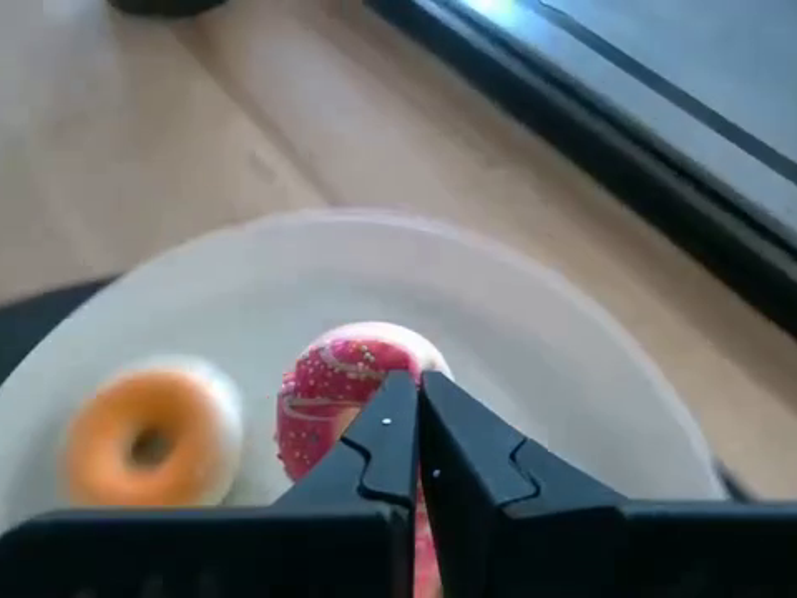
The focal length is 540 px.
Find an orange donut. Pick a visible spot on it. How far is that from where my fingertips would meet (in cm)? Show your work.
Where the fingertips would meet: at (421, 393), depth ≈ 10.9 cm
Orange donut: at (156, 431), depth ≈ 14.8 cm
Ahead = object depth - fingertip depth = 14.8 - 10.9 = 3.9 cm
Right of the fingertips ≈ -6.9 cm
Down from the fingertips ≈ 1.7 cm
Total distance = sqrt(ahead^2 + right^2 + down^2) = sqrt(3.9^2 + (-6.9)^2 + 1.7^2) = 8.1 cm
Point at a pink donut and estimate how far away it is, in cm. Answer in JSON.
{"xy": [334, 379], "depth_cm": 11.4}
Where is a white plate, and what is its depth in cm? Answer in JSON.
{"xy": [234, 298], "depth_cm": 18.3}
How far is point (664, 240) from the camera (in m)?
0.21
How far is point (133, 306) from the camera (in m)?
0.17
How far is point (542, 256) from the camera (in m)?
0.20
